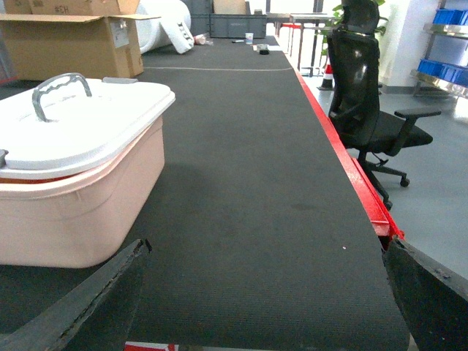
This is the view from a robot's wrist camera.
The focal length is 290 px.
How much does the wrist need to advance for the fingertips to be even with the thin grey handle at (75, 77)?
about 36.8 centimetres
For alignment with the thin grey handle at (75, 77), what lateral step should the arm take?
left: 25.4 centimetres
